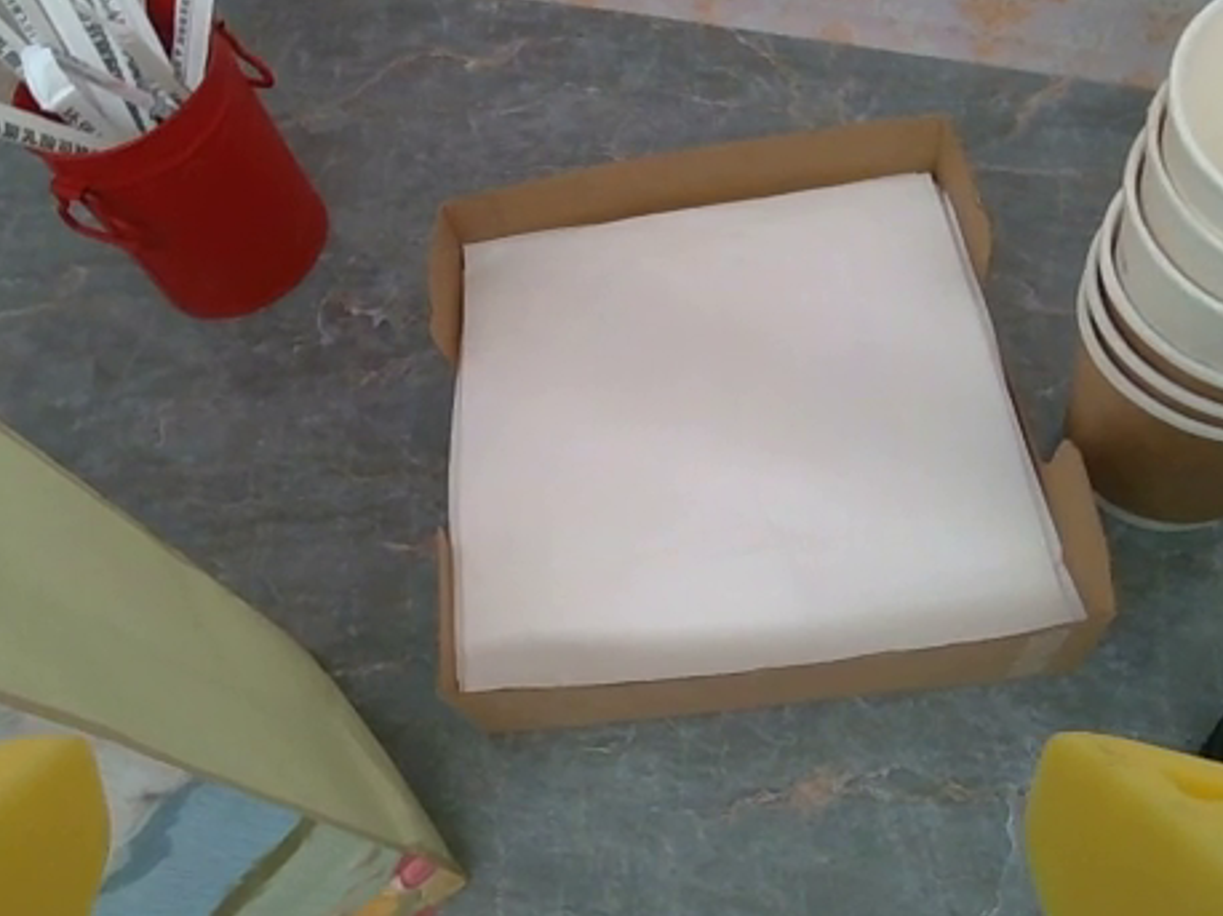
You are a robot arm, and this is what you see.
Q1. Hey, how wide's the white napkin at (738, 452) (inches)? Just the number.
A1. 8.0

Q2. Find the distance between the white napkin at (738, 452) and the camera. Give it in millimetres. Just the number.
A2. 380

